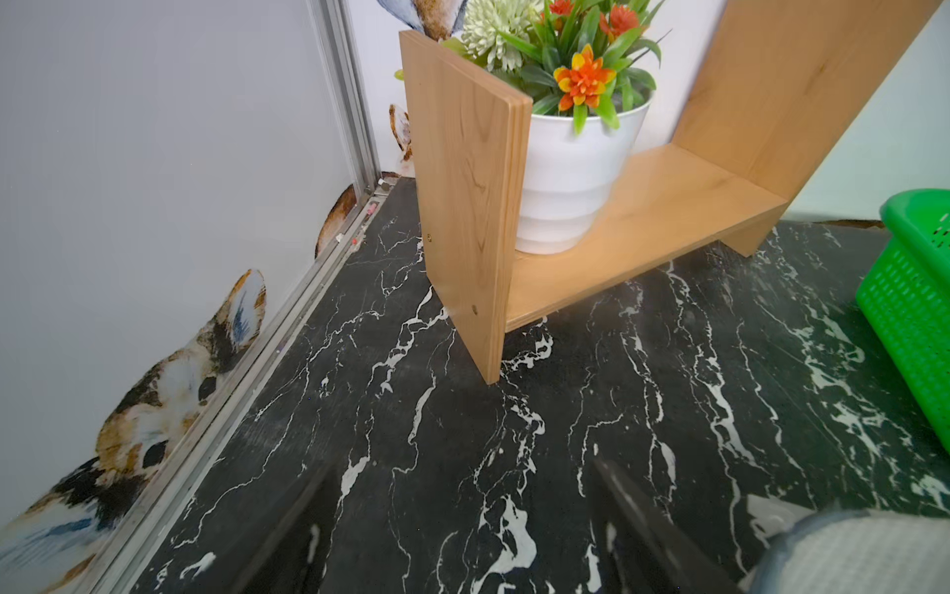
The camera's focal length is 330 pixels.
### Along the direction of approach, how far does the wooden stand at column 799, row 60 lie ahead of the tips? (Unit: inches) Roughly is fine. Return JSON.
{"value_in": 12}

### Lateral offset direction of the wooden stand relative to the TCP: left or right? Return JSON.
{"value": "right"}

